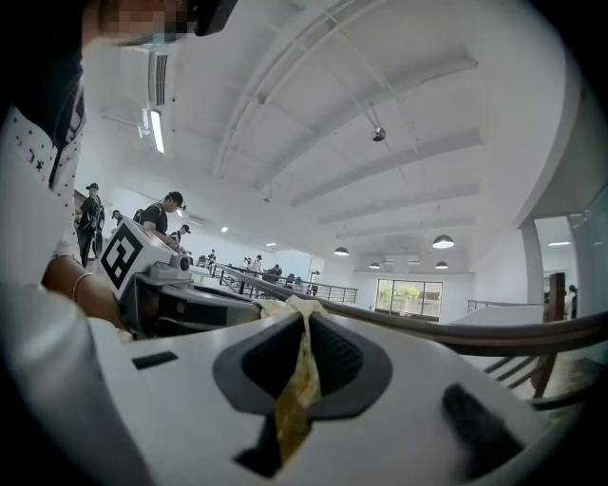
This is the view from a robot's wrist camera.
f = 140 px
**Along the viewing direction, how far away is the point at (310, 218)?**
Close to 6005 mm.

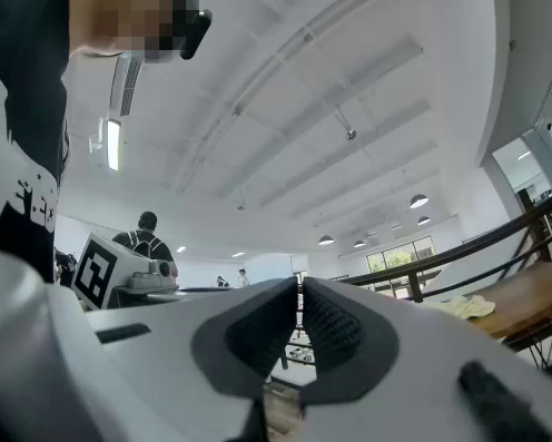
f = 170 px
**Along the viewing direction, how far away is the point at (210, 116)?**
Close to 2362 mm.

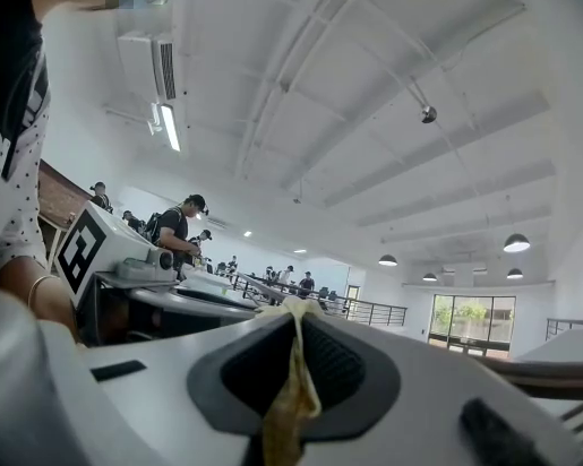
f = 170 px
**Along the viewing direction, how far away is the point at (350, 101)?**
Close to 2132 mm.

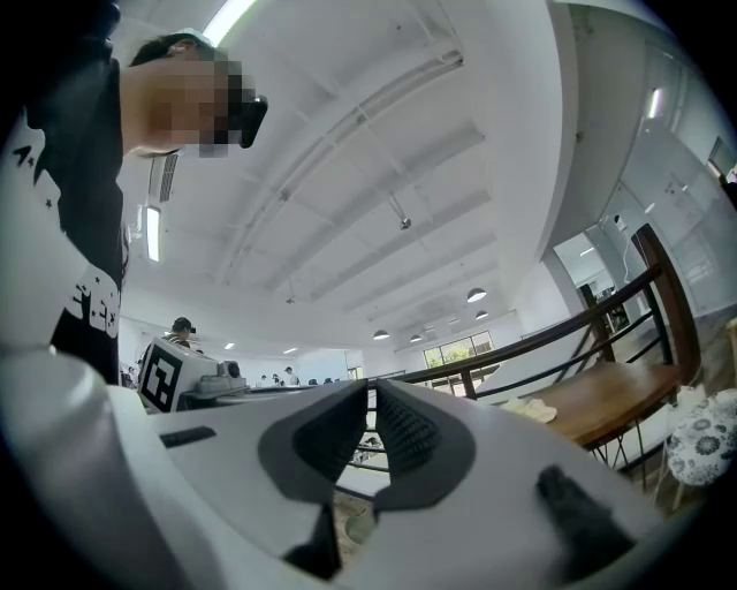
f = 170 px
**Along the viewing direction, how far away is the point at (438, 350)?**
Close to 6680 mm.

